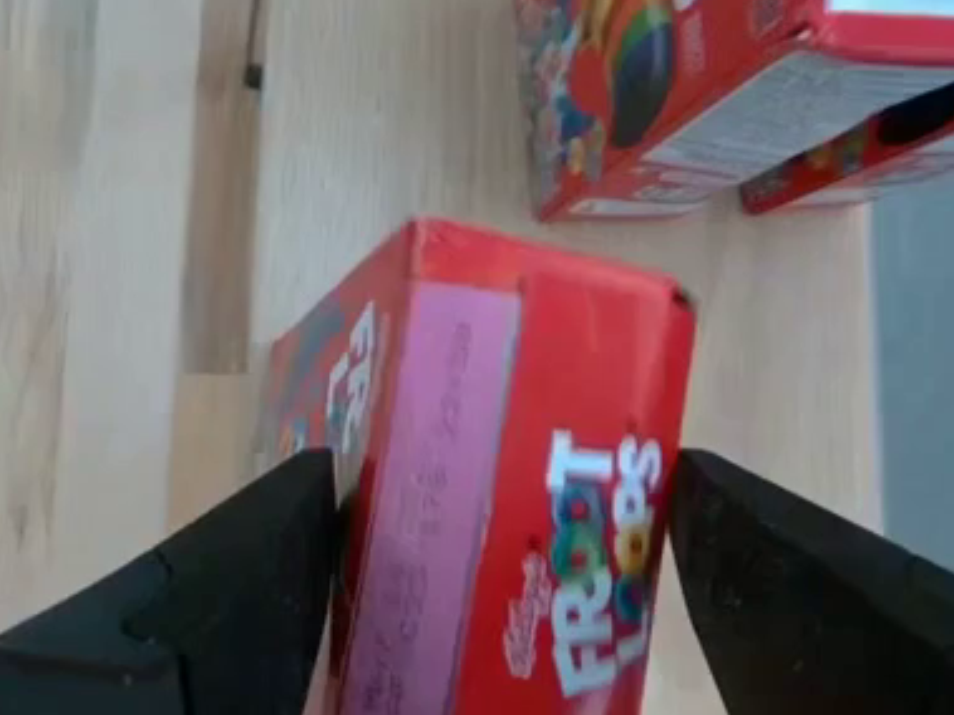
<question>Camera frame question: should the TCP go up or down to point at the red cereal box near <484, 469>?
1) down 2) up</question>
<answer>2) up</answer>
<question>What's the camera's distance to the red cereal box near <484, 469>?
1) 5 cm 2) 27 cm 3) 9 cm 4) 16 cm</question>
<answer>3) 9 cm</answer>
